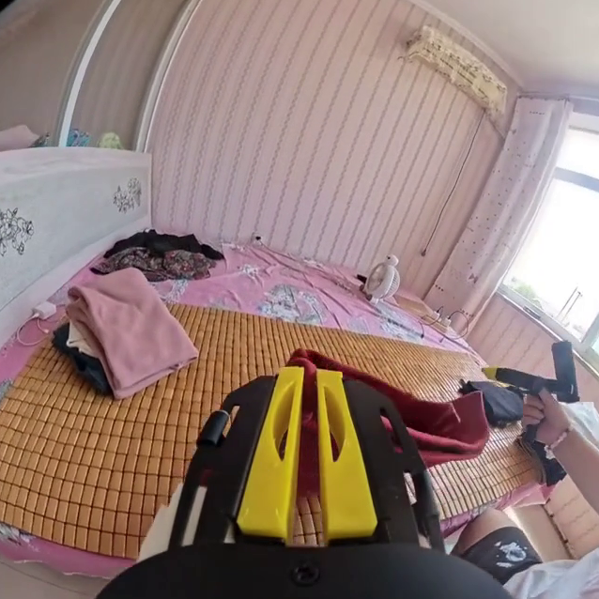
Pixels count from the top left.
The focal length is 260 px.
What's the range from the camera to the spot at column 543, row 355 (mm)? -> 1370 mm
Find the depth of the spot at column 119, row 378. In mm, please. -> 492 mm
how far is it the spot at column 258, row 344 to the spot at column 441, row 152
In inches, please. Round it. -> 89 in
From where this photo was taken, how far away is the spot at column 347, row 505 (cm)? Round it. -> 5 cm
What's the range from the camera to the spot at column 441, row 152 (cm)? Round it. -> 196 cm
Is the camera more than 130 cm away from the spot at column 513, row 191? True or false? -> true
